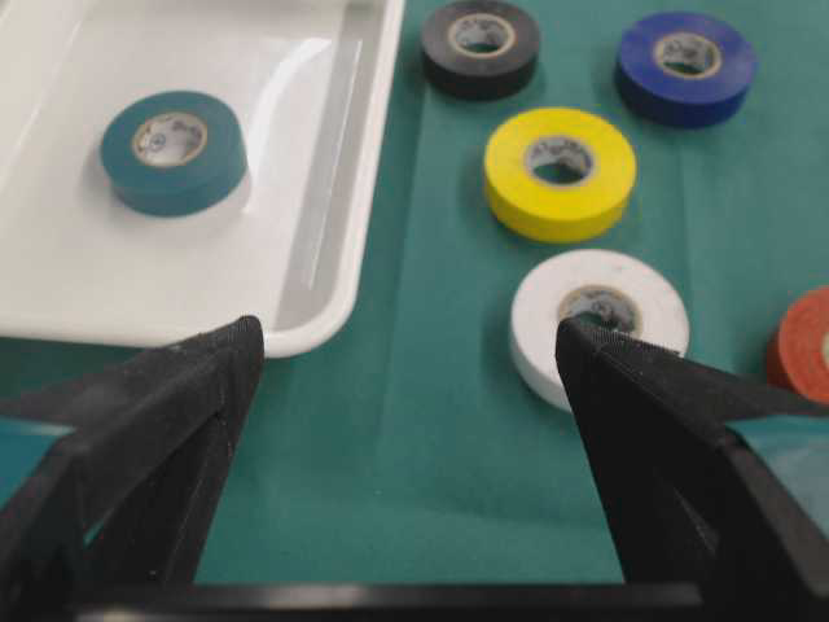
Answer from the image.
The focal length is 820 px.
Question: At what distance from the camera does the teal tape at <174, 158> appear?
Answer: Around 42.7 cm.

Question: How wide does the teal tape at <174, 158> measure?
Answer: Around 6.8 cm.

Question: For a two-finger grasp, how wide is the yellow tape roll at <577, 207>?
Answer: Around 7.4 cm.

